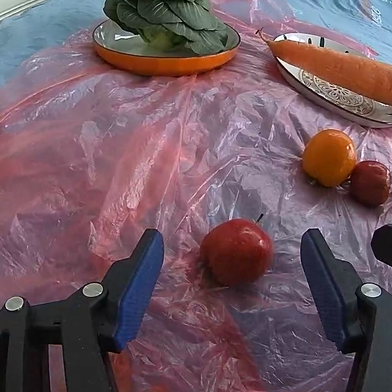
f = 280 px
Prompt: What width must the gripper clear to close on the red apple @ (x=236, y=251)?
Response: 3 centimetres.

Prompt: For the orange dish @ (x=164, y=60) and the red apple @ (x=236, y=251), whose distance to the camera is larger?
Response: The orange dish.

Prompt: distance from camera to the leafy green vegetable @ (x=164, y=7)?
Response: 24 centimetres.

